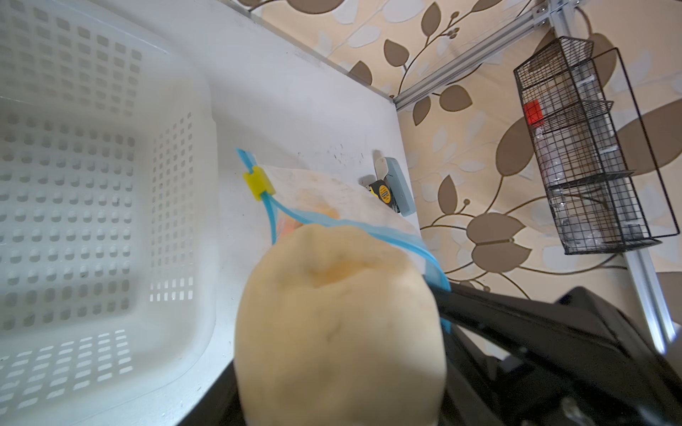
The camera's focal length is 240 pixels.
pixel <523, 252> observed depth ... 59.8 centimeters
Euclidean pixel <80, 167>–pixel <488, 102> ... 81.1 centimeters
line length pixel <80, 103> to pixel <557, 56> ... 81.3 centimeters
